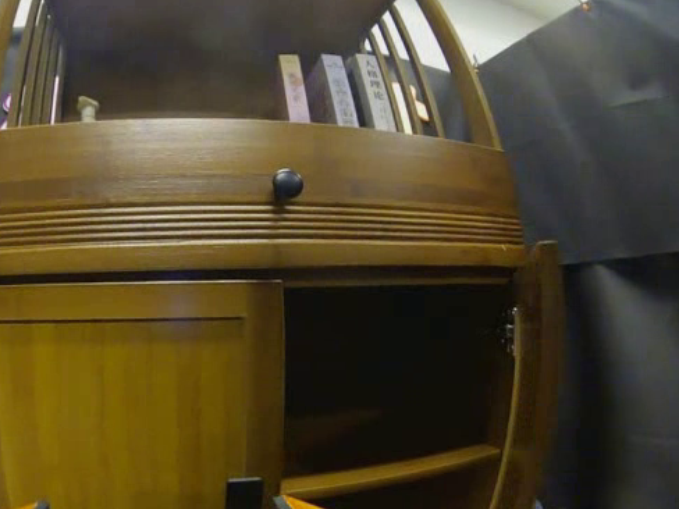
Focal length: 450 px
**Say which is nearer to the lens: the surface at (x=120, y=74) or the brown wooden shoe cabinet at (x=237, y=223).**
That would be the brown wooden shoe cabinet at (x=237, y=223).

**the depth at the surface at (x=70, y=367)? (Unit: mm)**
Its depth is about 272mm.

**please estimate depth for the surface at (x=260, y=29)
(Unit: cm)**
It's about 72.7cm away.

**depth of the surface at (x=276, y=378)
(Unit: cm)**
Roughly 34.2cm.

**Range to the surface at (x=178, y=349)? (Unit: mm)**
Somewhere near 311mm.

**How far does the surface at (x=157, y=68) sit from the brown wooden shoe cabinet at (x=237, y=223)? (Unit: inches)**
I get 23.9in.

